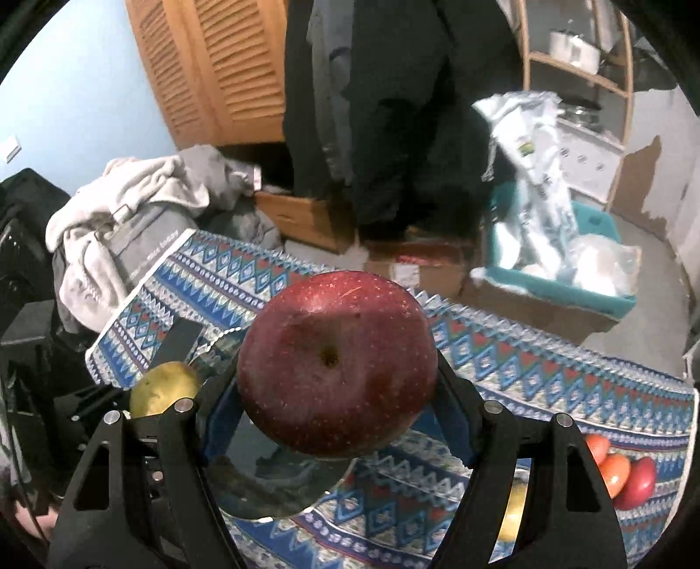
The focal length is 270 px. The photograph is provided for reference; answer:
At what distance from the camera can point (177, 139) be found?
35.35 inches

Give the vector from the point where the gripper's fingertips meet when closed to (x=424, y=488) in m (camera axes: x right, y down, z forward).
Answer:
(0.084, 0.169, 0.073)

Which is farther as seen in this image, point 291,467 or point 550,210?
point 550,210

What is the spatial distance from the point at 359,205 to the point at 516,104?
371mm

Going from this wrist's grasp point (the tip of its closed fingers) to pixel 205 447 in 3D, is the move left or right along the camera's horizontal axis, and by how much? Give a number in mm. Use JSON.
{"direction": "left", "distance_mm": 38}

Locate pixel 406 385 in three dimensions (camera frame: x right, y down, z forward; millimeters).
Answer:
(20, 30, 73)

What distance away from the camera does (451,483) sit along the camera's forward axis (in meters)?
0.203

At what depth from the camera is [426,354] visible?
0.080 metres

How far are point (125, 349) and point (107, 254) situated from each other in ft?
0.647

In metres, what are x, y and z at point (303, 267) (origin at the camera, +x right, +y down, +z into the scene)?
(-0.054, -0.024, 0.416)

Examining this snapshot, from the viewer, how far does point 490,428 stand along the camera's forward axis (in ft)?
0.199

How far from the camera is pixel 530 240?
0.406m

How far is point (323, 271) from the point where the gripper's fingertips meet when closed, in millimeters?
284

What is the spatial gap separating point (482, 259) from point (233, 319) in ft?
1.471

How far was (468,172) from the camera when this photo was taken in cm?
45.2

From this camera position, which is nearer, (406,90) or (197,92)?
(406,90)

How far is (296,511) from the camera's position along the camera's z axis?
0.690ft

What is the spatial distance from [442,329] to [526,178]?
30.7 centimetres

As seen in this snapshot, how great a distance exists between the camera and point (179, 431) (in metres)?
0.058

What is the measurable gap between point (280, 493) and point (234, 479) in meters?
0.060

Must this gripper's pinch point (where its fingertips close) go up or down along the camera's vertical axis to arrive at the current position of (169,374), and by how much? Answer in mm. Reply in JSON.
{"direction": "down", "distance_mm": 29}

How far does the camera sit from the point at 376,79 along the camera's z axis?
1.133 feet

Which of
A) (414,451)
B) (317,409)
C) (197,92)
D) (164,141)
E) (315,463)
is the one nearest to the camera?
(317,409)

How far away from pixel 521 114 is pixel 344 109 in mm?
321

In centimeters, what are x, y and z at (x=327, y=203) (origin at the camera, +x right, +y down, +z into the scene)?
(-3.5, -24.0, 78.4)

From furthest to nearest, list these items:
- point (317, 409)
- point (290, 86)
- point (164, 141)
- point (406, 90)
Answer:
point (164, 141) → point (290, 86) → point (406, 90) → point (317, 409)

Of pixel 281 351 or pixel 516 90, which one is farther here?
pixel 516 90
